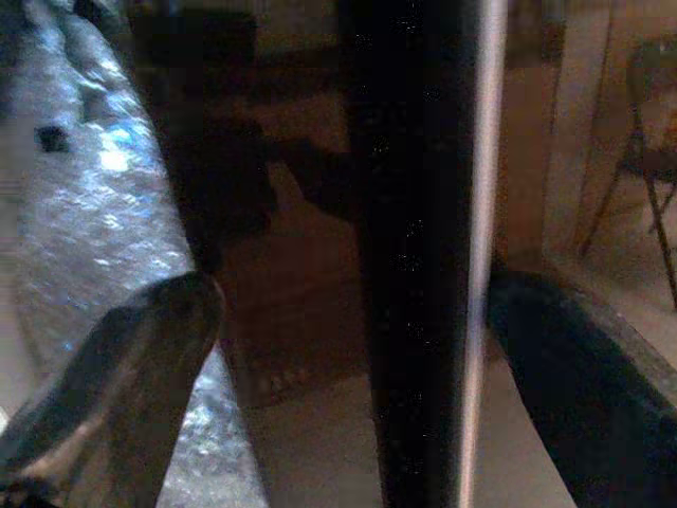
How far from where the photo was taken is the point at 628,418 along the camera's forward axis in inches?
2.33

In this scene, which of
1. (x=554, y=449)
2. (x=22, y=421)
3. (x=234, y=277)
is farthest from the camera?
(x=234, y=277)

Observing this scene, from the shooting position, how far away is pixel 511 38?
0.076m

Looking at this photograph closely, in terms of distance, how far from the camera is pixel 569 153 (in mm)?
87

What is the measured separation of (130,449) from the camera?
59mm

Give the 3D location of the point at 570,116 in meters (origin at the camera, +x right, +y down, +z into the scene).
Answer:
(0.046, -0.026, 0.083)

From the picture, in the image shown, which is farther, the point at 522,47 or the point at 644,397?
the point at 522,47

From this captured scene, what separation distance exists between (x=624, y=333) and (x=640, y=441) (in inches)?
0.60

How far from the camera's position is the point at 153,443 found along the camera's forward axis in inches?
2.59

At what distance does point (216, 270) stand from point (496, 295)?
0.066m

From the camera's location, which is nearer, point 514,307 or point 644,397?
point 644,397

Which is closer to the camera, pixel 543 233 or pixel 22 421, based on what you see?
pixel 22 421

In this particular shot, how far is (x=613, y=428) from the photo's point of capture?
66 mm

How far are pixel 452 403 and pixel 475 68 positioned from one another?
0.082 meters

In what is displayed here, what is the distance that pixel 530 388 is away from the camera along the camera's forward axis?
3.30 inches

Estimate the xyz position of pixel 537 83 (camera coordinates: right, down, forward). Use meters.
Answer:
(0.038, -0.032, 0.080)

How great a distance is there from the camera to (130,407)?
0.195 feet

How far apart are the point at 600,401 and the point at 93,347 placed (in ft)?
0.248

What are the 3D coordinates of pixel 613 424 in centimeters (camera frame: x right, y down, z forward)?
(4.2, 2.7, 6.5)

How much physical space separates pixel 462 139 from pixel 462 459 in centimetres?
8.9

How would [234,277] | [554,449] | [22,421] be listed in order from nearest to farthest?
[22,421], [554,449], [234,277]

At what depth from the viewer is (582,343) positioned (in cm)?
6.5
